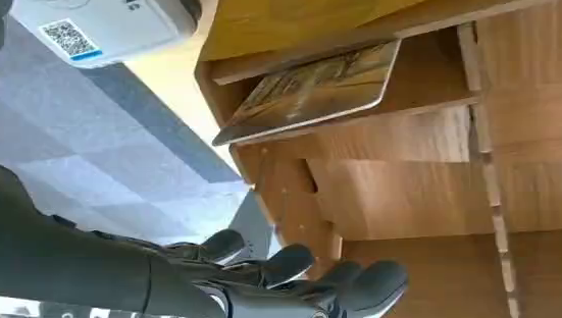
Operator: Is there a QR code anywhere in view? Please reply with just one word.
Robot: Yes
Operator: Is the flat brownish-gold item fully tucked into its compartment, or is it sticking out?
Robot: It is sticking out past the edge of the compartment.
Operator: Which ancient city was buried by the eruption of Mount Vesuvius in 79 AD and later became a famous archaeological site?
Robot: Pompeii was buried by the eruption of Mount Vesuvius in 79 AD.
Operator: checking depth order, the spot at pixel (x=336, y=86) or the point seen at (x=107, y=0) nearer the camera?
Robot: The spot at pixel (x=336, y=86).
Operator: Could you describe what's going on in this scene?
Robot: A dark robotic hand reaches in from the lower left beside a wooden shelving unit with several compartments. A flat, brownish-gold item with a pale edge sticks out of one compartment. Grey tiled flooring and part of a white object with a QR code are visible on the left.
Operator: Checking: how far is the spot at pixel (x=410, y=49) from my camera right now? Report lengths in inches.
Robot: Approx. 6.7 in.
